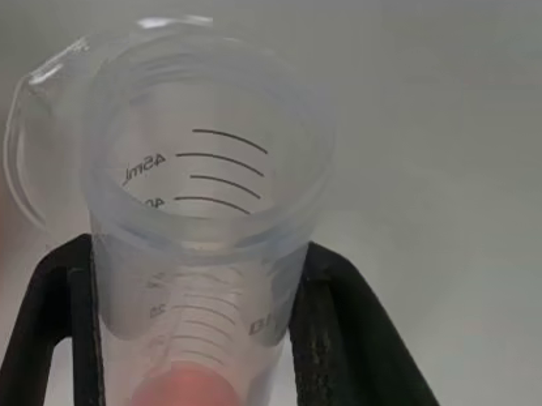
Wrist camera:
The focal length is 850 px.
is point (540, 364) more distant from the lens than point (280, 17)
no
Can you tell me whether point (214, 235) or point (154, 11) is closer to the camera?
point (214, 235)
i need the depth for point (378, 35)
0.378 m
Tell me the distance from the viewpoint to point (466, 210).
0.334 m
